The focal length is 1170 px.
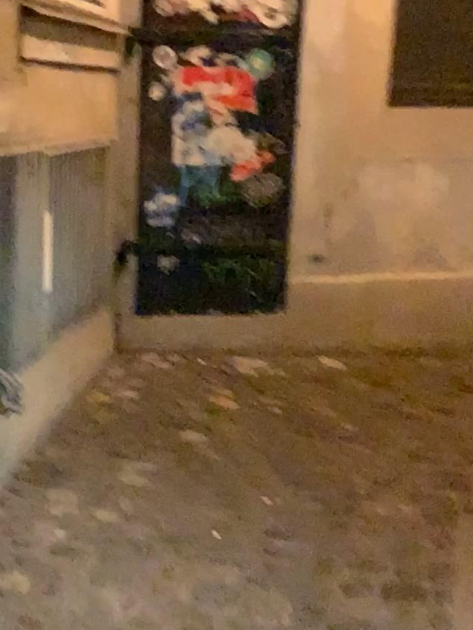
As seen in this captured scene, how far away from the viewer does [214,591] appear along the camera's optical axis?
2664 millimetres

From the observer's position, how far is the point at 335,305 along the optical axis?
174 inches

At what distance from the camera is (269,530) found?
300cm

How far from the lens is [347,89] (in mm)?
4268

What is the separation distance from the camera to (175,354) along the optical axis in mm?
4236

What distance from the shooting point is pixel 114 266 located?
4.07 meters

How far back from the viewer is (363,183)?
4.35 m

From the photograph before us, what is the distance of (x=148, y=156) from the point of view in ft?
13.6

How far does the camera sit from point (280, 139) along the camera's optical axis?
4.25 metres

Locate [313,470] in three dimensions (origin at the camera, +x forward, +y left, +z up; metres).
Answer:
(3.42, -0.22, -0.45)
